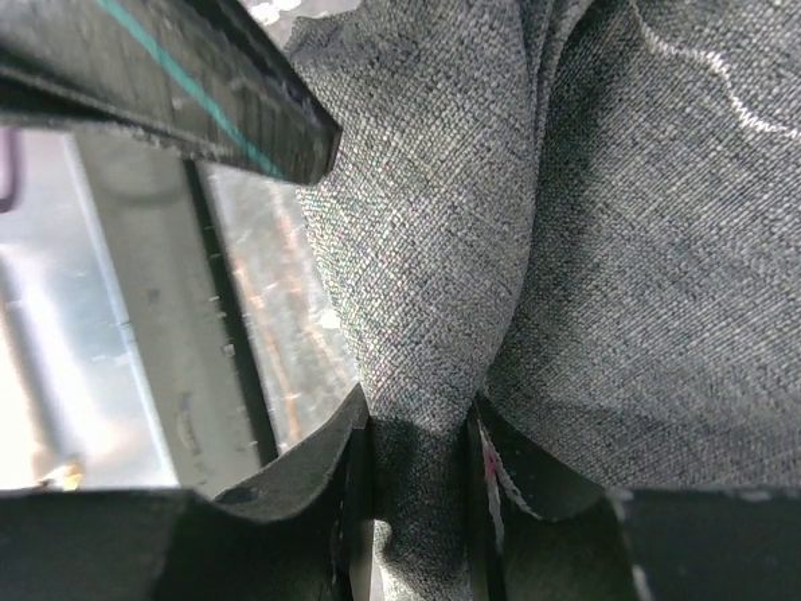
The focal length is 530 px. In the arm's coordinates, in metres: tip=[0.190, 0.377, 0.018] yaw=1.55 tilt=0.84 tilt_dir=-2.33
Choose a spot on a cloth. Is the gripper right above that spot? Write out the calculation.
Cloth: pixel (583, 215)
Spot straight below the gripper: (448, 381)
Gap right in the picture ≈ 0.040 m
Gap up in the picture ≈ 0.054 m
Picture right, in the arm's axes = (cos(yaw), sin(yaw)) = (cos(1.55), sin(1.55)) = (0.021, 1.000)
Picture up, in the arm's axes = (-sin(yaw), cos(yaw)) = (-1.000, 0.021)
Move = gap right * picture right + gap up * picture up = 0.040 * (0.021, 1.000) + 0.054 * (-1.000, 0.021) = (-0.053, 0.041) m
Target = tip + move = (0.190, 0.377) + (-0.053, 0.041) = (0.137, 0.418) m
Length of the move = sqrt((-0.053)^2 + 0.041^2) = 0.067 m
Lined up (within 0.02 m)? 0.067 >= 0.02, so no
